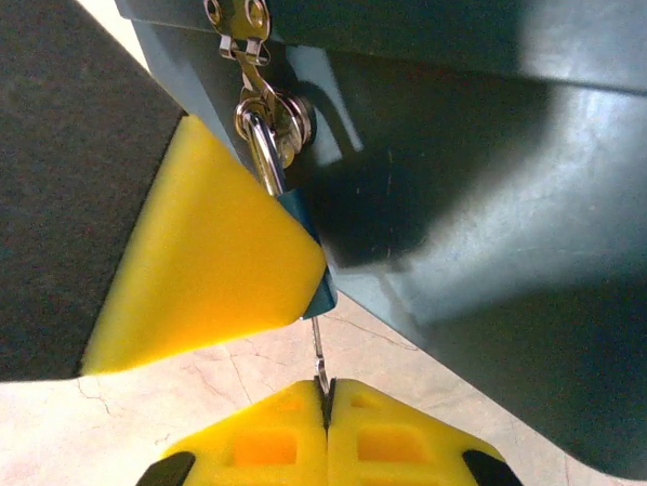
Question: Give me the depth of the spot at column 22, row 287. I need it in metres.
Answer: The spot at column 22, row 287 sits about 0.047 m away.

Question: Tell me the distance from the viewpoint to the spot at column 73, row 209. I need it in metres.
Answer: Estimated at 0.048 m.

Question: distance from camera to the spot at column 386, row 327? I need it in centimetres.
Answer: Close to 17.6 cm.

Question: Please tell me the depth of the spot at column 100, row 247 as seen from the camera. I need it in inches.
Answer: The spot at column 100, row 247 sits about 2.0 in away.

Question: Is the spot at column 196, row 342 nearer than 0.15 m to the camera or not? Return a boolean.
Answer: True

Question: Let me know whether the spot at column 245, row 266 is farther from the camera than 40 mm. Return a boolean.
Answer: True

